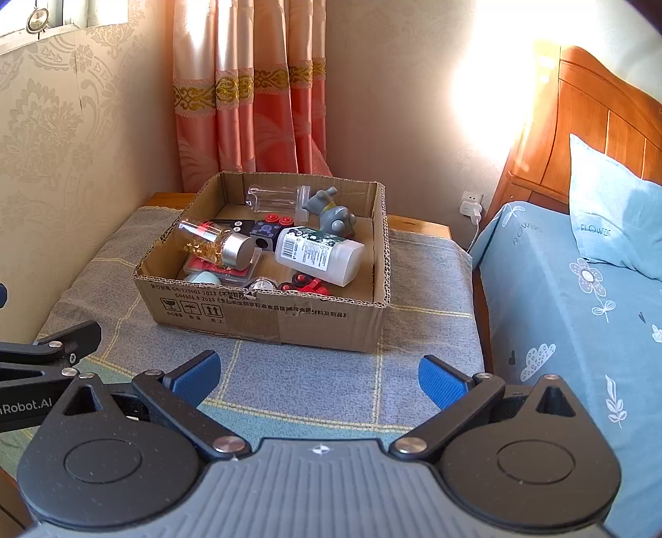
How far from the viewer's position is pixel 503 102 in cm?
81.2

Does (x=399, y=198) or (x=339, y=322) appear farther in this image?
(x=399, y=198)

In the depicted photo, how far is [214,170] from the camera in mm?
582

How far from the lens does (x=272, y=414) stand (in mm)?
263

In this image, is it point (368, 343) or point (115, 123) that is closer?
point (368, 343)

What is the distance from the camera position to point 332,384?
289mm

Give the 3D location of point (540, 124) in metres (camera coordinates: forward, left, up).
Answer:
(0.685, -0.688, 0.502)

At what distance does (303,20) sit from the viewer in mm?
537

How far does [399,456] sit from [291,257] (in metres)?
0.283

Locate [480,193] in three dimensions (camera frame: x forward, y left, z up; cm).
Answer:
(107.9, -63.6, 36.7)

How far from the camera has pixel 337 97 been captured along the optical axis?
0.918 meters

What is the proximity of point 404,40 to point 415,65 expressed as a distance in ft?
0.323

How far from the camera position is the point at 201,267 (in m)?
0.349

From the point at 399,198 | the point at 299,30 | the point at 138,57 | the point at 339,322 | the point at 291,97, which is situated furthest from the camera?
the point at 399,198

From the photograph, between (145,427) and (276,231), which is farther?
(276,231)

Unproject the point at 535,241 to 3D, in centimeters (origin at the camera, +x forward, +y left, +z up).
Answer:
(70.1, -59.5, 12.0)

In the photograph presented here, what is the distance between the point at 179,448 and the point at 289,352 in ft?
0.850

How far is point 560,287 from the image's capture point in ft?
1.892

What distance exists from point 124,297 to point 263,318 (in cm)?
21.0

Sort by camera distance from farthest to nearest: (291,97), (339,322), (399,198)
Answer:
(399,198)
(291,97)
(339,322)

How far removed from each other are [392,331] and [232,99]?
0.483 m

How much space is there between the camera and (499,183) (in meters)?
0.943

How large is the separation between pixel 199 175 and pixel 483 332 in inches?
36.29
